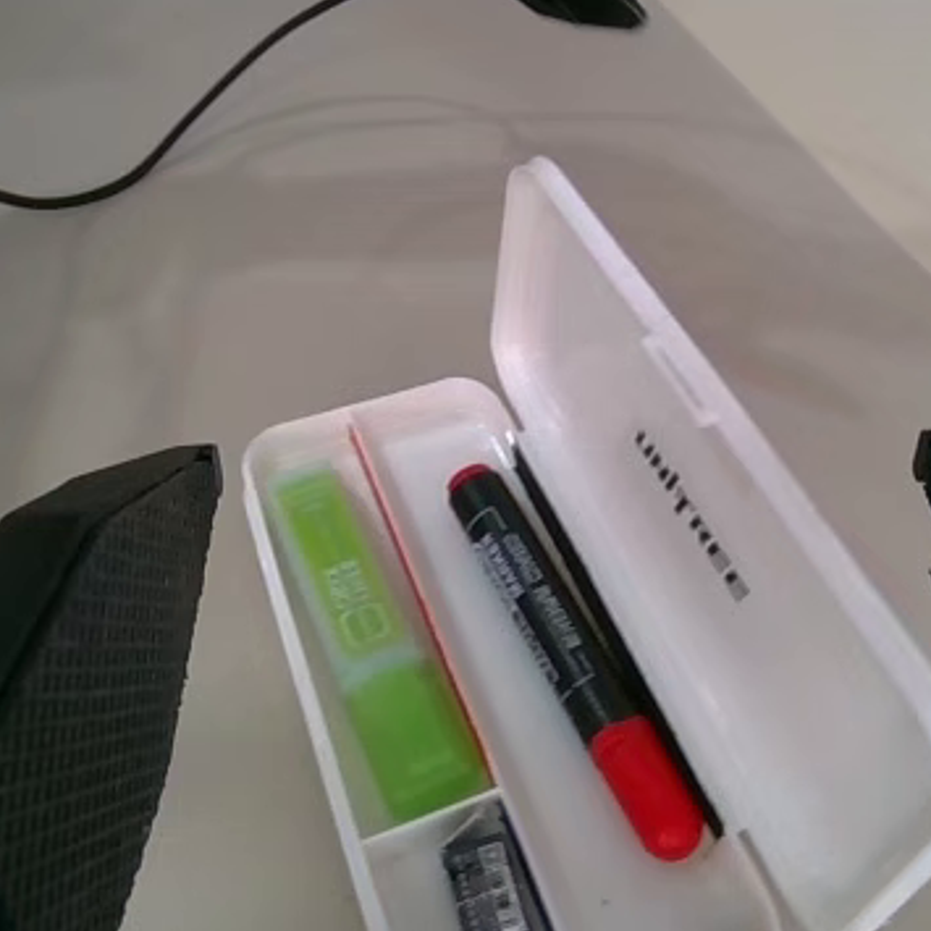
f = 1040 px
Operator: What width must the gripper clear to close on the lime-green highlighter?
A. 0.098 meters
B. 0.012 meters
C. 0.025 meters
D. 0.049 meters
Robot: C. 0.025 meters
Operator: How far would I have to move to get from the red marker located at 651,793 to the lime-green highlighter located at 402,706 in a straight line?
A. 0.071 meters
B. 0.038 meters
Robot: A. 0.071 meters
